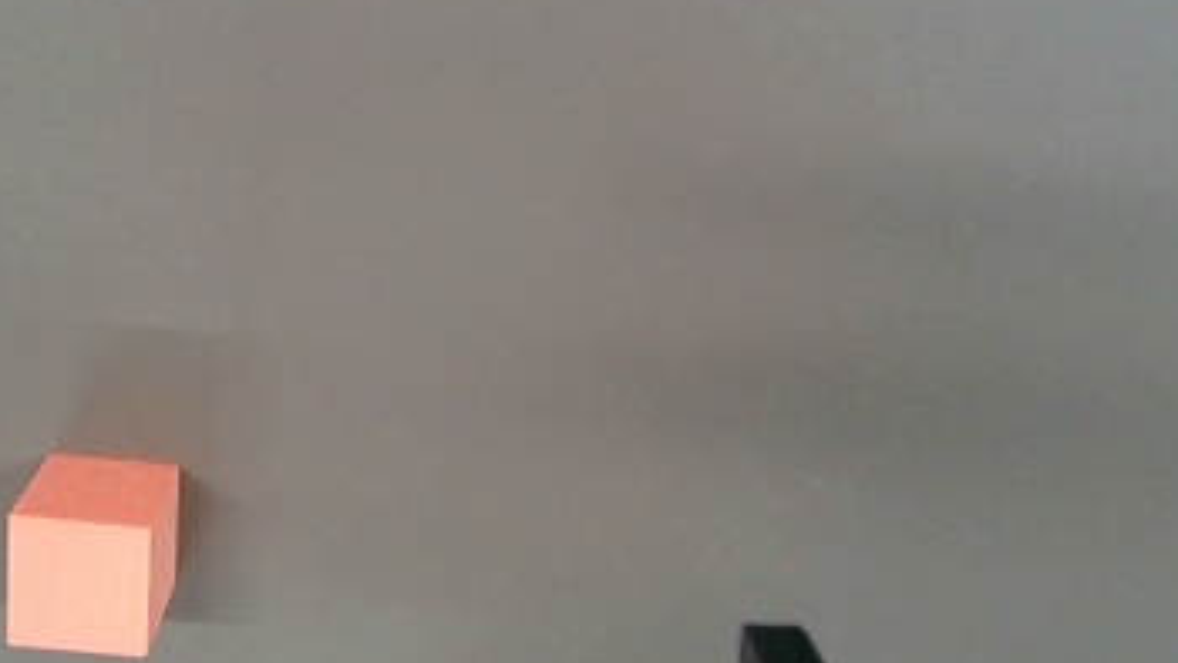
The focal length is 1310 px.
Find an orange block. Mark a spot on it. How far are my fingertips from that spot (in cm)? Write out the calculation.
Where the fingertips would meet: at (367, 647), depth ≈ 16.4 cm
Orange block: at (95, 519), depth ≈ 54.8 cm
Ahead = object depth - fingertip depth = 54.8 - 16.4 = 38.4 cm
Right of the fingertips ≈ -14.0 cm
Down from the fingertips ≈ 8.6 cm
Straight-line distance = √(ahead² + right² + down²) = √(38.4² + (-14.0)² + 8.6²) = 41.8 cm
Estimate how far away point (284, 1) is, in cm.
54.5
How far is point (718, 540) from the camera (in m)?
0.61
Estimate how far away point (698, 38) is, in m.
0.55
